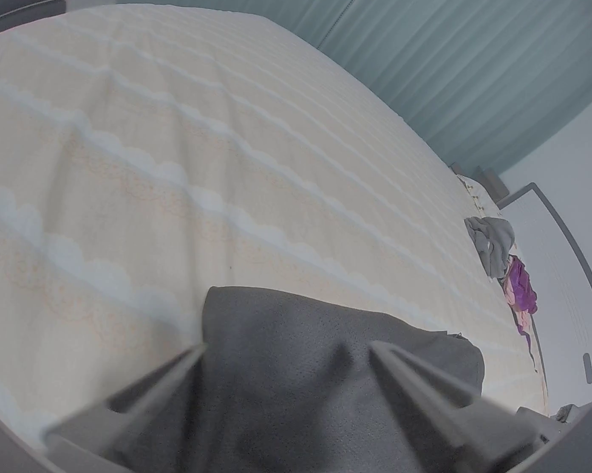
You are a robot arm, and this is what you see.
- I need to know if the surface at (219, 147) is closer than 8.5 cm to the camera.
- nope
- Find the distance between the surface at (256, 150) and the camera. Measure in cm.
- Looking through the camera, the surface at (256, 150) is about 19 cm away.
- Tell me how far it is between the surface at (194, 162) and the surface at (256, 150). Measure in cm.
- The actual distance between the surface at (194, 162) and the surface at (256, 150) is close to 6 cm.
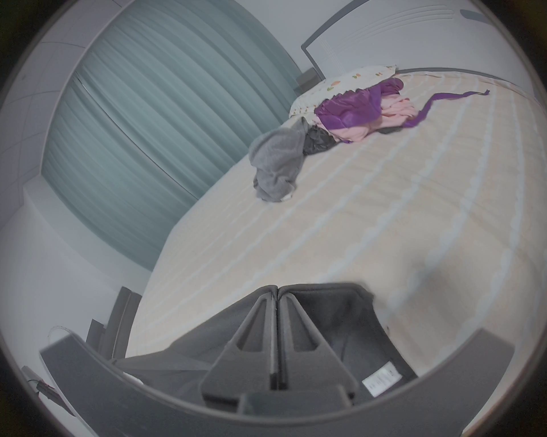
- I need to know if the surface at (162, 198) is closer than 92 cm to the camera.
- nope
- Find the distance between the surface at (265, 115) and the camera. Measure in cm.
- Looking through the camera, the surface at (265, 115) is about 125 cm away.
- Tell me how far it is between the surface at (386, 246) and the surface at (265, 115). Measure in cm.
- The actual distance between the surface at (386, 246) and the surface at (265, 115) is close to 153 cm.
